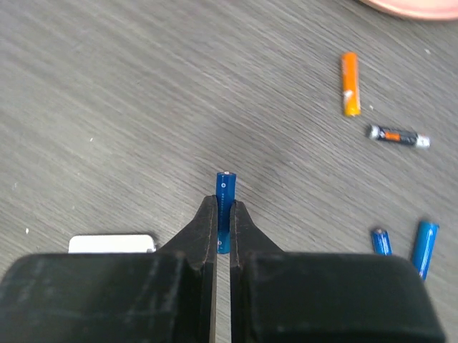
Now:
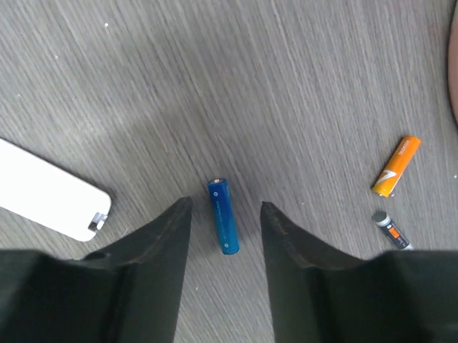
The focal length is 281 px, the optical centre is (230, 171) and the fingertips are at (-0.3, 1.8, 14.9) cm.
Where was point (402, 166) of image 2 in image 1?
[354, 81]
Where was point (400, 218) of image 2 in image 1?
[396, 119]
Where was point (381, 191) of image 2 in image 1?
[351, 112]
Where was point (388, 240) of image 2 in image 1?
[396, 144]
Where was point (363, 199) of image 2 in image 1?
[343, 127]
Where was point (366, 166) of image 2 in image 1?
[326, 102]
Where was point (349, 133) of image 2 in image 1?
[291, 89]
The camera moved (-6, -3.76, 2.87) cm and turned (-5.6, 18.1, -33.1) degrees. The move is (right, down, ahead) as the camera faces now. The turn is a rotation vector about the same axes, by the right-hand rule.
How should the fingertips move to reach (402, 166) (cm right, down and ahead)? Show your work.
In image 1: (354, 81)
Lens distortion: small
Corrected for the turn = (354, 81) rotated by (5.6, -18.1, 33.1) degrees = (297, 115)
Disparity in x = 297 - 402 = -105 px
Pixels from centre = 297 - 230 = 67 px
Depth = (focal length * move right - pixels from centre * move ahead) / disparity = (281 * (-6) - 67 * 2.87) / (-105) = (-1686 - 192.29) / (-105) = -1878.29 / (-105) = 17.9 cm
Right of the camera = (x - centre x) * depth / focal length = (402 - 230) * 17.9 / 281 = 11.0 cm
Down from the camera = (y - centre y) * depth / focal length = (166 - 171) * 17.9 / 281 = -0.3 cm
From the fingertips = (right, down, depth) - fingertips = (11.0, -0.3, 17.9) - (-0.3, 1.8, 14.9) = (11.3, -2.1, 3.0) cm
Is that point where the fingertips would close? no
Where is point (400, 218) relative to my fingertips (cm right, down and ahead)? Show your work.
In image 1: (396, 119)
Lens distortion: small
Corrected for the turn = (396, 119) rotated by (5.6, -18.1, 33.1) degrees = (305, 165)
Disparity in x = 305 - 400 = -95 px
Pixels from centre = 305 - 230 = 75 px
Depth = (focal length * move right - pixels from centre * move ahead) / disparity = (281 * (-6) - 75 * 2.87) / (-95) = (-1686 - 215.25) / (-95) = -1901.25 / (-95) = 20.0 cm
Right of the camera ≈ 12.3 cm
Down from the camera ≈ 3.4 cm
From the fingertips = (right, down, depth) - fingertips = (12.3, 3.4, 20.0) - (-0.3, 1.8, 14.9) = (12.6, 1.6, 5.1) cm
Is that point where the fingertips would close? no
